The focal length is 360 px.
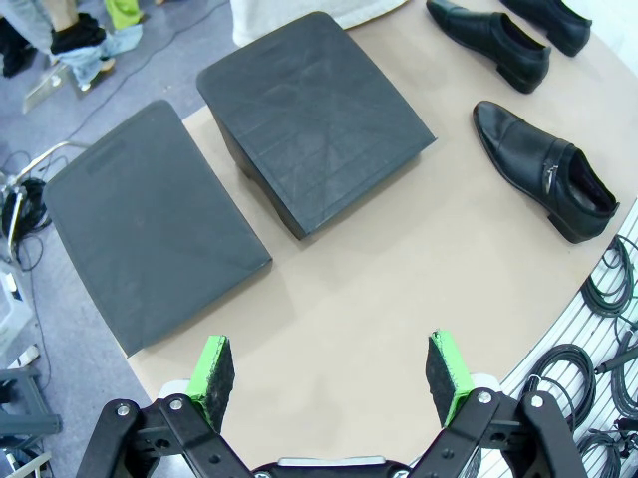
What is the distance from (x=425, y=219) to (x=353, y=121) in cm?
16.3

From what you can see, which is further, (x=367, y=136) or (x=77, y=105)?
(x=77, y=105)

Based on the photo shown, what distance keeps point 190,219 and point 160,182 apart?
59 mm

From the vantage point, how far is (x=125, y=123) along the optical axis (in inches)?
15.47

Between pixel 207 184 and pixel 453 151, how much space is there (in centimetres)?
35.3

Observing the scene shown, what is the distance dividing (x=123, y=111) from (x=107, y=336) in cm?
112.5

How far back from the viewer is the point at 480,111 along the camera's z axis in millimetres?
495

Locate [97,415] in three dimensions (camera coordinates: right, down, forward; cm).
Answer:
(-93.4, 73.6, 119.4)

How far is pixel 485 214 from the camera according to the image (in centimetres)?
47.6

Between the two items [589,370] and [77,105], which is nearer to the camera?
[589,370]

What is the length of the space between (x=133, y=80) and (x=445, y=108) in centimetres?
178.5

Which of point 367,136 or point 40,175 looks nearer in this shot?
point 367,136

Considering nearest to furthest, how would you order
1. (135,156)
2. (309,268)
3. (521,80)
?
(135,156) → (309,268) → (521,80)

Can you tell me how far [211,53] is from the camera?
1.667m

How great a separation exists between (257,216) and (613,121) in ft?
2.340

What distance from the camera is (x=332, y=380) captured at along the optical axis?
0.423m

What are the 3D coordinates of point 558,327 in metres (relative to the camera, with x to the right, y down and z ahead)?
(0.458, 0.162, 0.565)

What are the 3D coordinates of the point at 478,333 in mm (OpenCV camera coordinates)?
(210, 120, 431)

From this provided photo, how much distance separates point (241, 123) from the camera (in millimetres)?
413

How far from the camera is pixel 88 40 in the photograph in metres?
1.463

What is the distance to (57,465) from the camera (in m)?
1.116

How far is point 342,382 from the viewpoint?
1.382ft

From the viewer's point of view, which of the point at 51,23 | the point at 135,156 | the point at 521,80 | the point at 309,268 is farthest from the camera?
the point at 51,23
